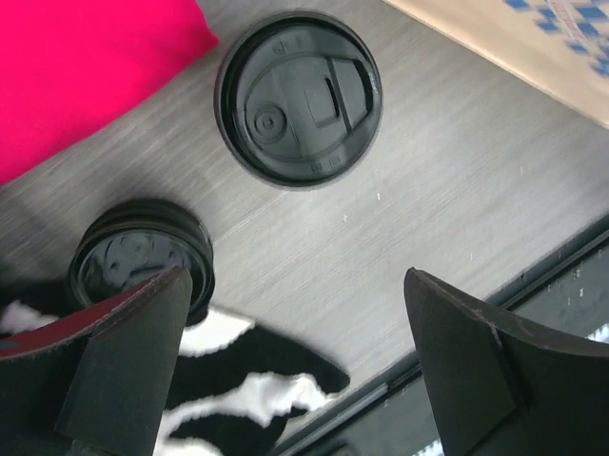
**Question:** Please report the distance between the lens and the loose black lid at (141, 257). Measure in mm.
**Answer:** Roughly 247 millimeters.

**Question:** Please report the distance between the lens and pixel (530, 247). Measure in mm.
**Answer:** Roughly 385 millimeters.

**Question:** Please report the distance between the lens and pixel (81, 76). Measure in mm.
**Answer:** Roughly 225 millimeters.

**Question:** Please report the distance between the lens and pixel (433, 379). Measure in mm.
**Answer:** Roughly 118 millimeters.

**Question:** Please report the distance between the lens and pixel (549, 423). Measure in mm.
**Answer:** Roughly 65 millimeters.

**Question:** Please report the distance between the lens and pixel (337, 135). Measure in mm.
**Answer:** Roughly 189 millimeters.

